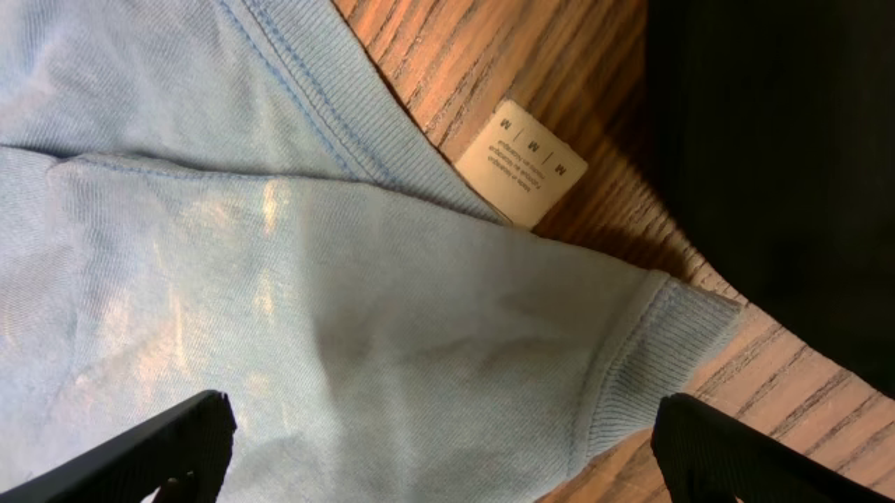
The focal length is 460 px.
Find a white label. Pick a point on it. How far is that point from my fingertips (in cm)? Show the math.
Where the fingertips would meet: at (442, 416), depth ≈ 9.5 cm
White label: at (520, 166), depth ≈ 11.3 cm
Forward = object depth - fingertip depth = 11.3 - 9.5 = 1.8 cm
Right of the fingertips ≈ 1.9 cm
Down from the fingertips ≈ -5.5 cm
Straight-line distance = √(forward² + right² + down²) = √(1.8² + 1.9² + (-5.5)²) = 6.1 cm
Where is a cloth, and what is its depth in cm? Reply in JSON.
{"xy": [262, 257], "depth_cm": 13.1}
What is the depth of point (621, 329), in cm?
11.3
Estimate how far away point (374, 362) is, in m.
0.133
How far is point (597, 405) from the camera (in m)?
0.118
